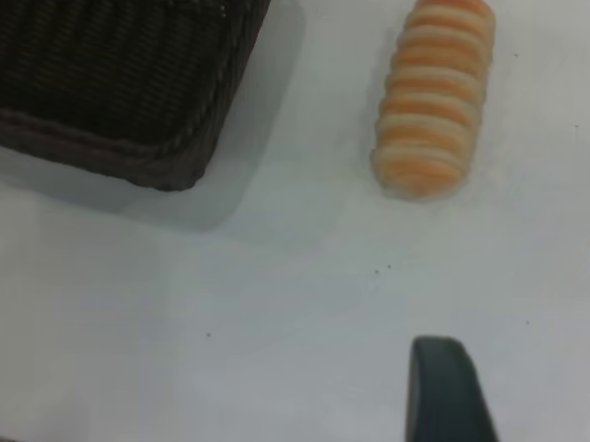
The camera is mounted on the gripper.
Question: The basket located at (62, 8) is how far from the camera, in centimeters? Leave out the unit.
Answer: 56.8

Question: The bread located at (433, 91) is how far from the camera, in centimeters? Leave out the unit.
Answer: 49.1

Question: Point (442, 75) is how far from the camera, in centimeters? Leave out the unit.
Answer: 49.3

Question: Point (385, 245) is how far from the camera, in centimeters? Leave out the unit.
Answer: 50.5

Question: Point (420, 266) is how far from the camera, in centimeters? Leave out the unit.
Answer: 49.8

Question: Point (332, 209) is how far from the camera, in centimeters? Leave out the unit.
Answer: 51.5

Question: Is point (125, 306) less than 100 centimetres from the camera? Return a boolean.
Answer: True

Question: I need to know if point (154, 23) is closer than 30 centimetres to the camera. Return a boolean.
Answer: False

